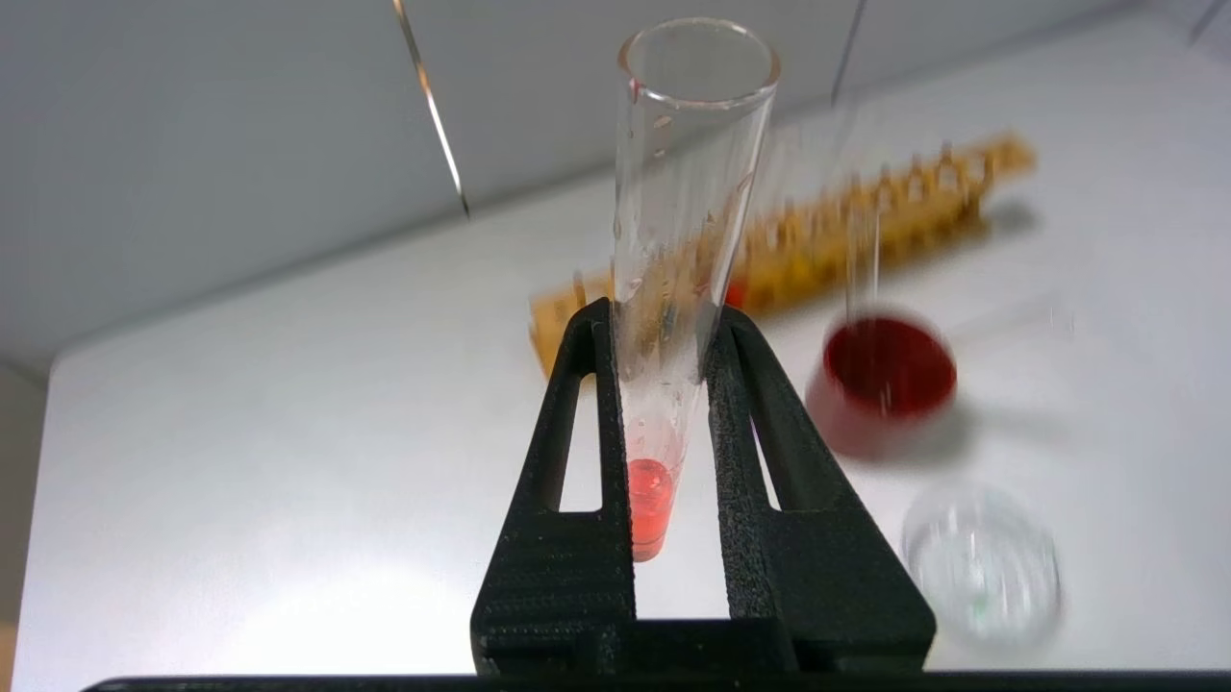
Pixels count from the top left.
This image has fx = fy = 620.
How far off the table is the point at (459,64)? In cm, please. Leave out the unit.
14.4
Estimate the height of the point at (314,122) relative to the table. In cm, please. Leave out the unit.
13.3
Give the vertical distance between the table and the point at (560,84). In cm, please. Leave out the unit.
10.1
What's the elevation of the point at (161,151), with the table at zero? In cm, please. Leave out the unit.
15.0
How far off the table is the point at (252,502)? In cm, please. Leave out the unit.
0.0
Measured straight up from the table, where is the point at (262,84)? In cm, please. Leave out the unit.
17.6
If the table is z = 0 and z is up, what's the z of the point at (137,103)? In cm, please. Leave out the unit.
18.9
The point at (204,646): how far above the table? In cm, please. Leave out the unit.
0.0
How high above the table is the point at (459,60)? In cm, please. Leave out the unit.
14.7
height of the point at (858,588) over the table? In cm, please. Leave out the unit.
35.8
